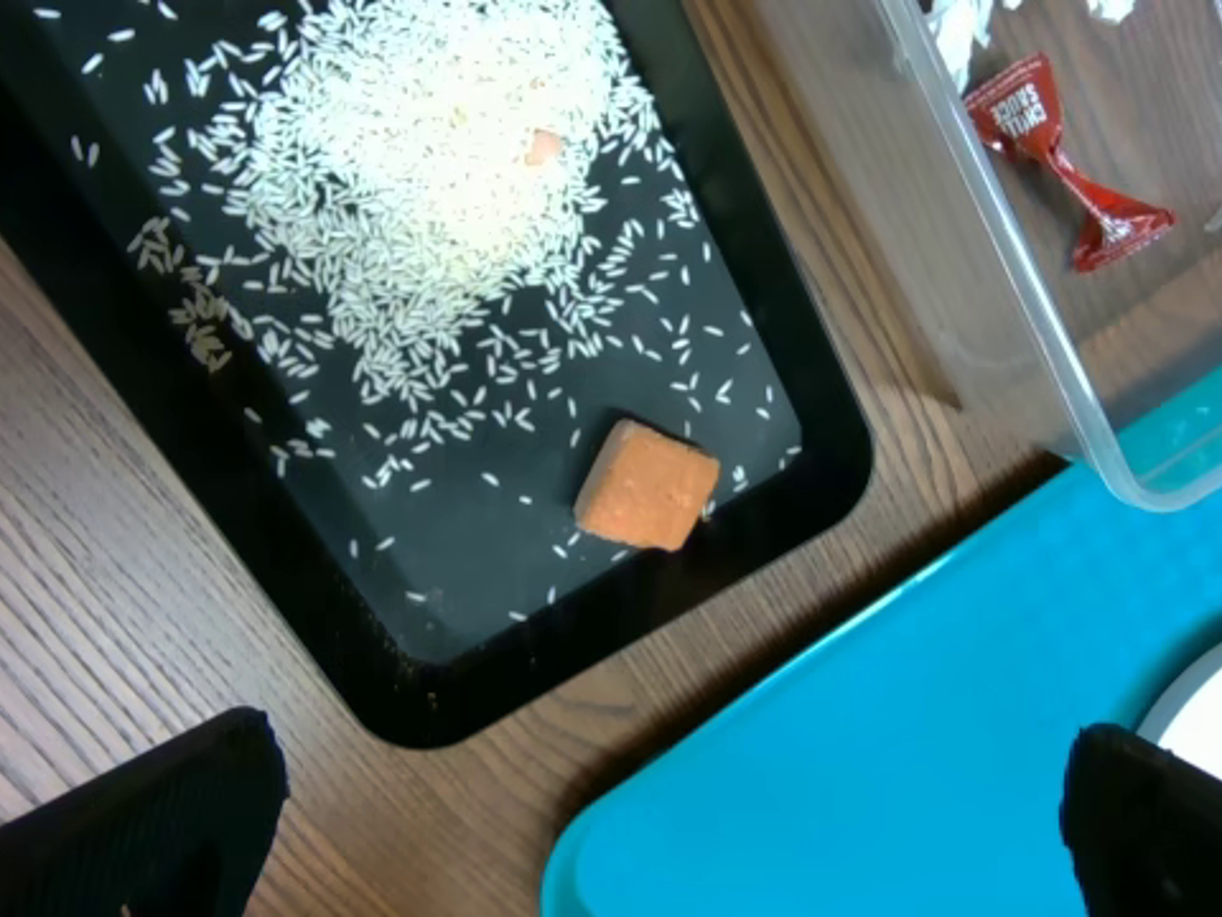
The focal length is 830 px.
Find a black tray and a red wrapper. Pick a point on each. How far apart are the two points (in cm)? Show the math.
Black tray: at (449, 622), depth ≈ 29.3 cm
Red wrapper: at (1014, 105), depth ≈ 27.8 cm
Difference in the image plane ≈ 26.3 cm
Depth difference = 29.3 - 27.8 = 1.5 cm
Straight-line distance = sqrt(difference in the image plane^2 + depth difference^2) = sqrt(26.3^2 + 1.5^2) = 26.3 cm
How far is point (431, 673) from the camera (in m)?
0.292
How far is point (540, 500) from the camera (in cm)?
29.0
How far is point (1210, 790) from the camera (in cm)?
7.4
